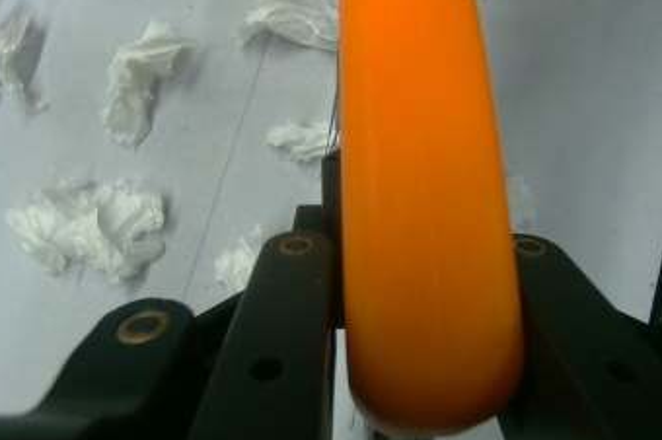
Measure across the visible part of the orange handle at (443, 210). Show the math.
Physical size: about 2.8 cm
Opposite edges: (343, 216), (507, 207)
Size in the image = sqrt((507 - 343)^2 + (216 - 207)^2) = 164 px
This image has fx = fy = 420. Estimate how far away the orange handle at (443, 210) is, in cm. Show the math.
Depth = focal length * physical size / size in the image = 420 * 2.8 / 164 = 7.2 cm
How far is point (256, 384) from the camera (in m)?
0.052
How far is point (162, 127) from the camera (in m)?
0.190
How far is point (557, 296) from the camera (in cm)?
6.9
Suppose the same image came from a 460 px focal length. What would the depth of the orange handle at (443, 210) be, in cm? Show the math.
Depth = focal length * physical size / size in the image = 460 * 2.8 / 164 = 7.9 cm
